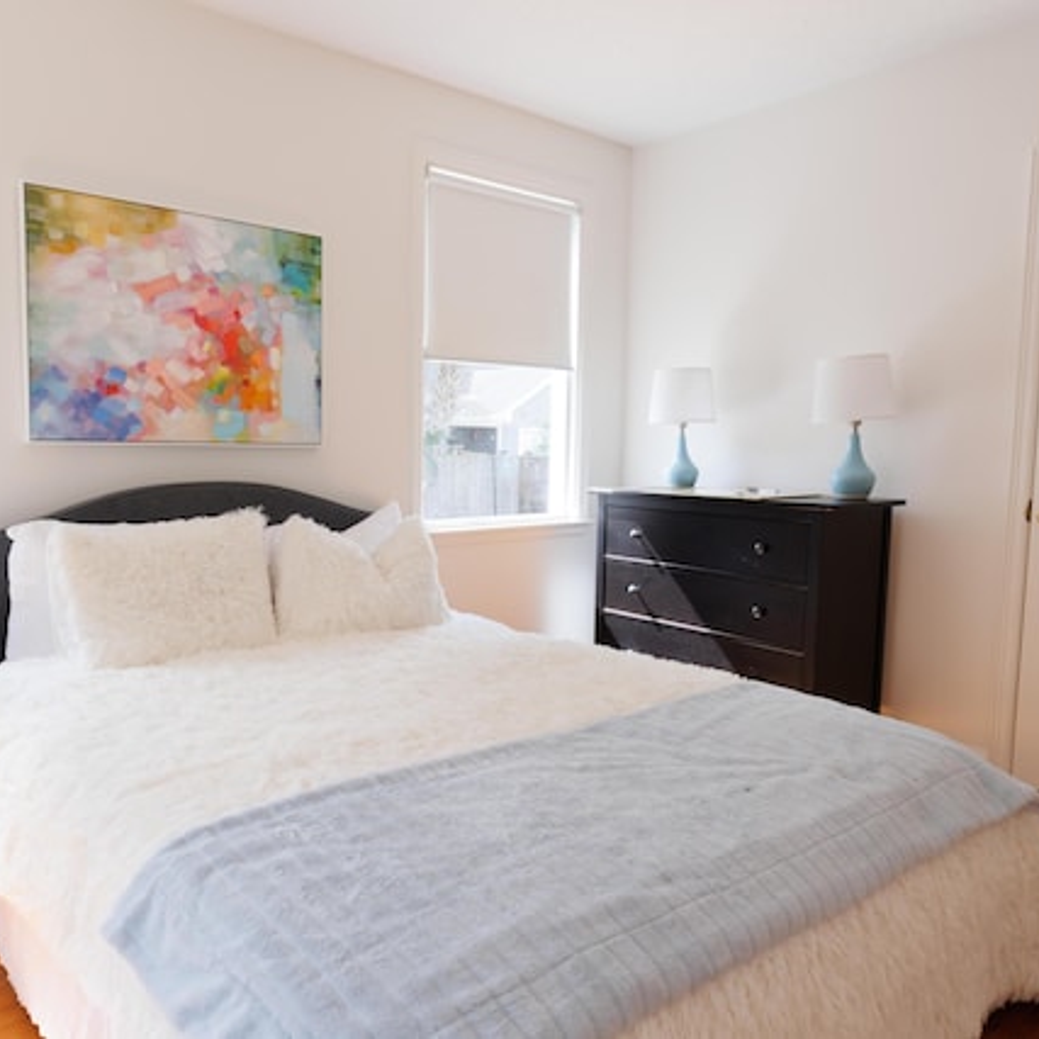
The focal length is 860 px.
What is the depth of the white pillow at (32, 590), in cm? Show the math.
Opposite edges: (29, 521), (32, 657)
Real size: about 38.2 cm
Size in the image = sqrt((32 - 29)^2 + (657 - 521)^2) = 136 px
Depth = focal length * real size / size in the image = 860 * 38.2 / 136 = 241.6 cm
